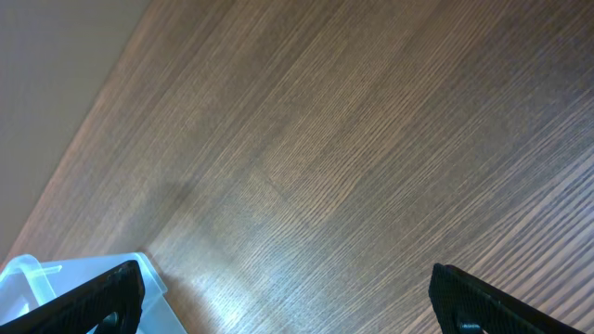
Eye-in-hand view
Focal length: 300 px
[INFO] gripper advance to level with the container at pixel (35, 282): 0.130 m
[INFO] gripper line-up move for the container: left 0.237 m / down 0.139 m
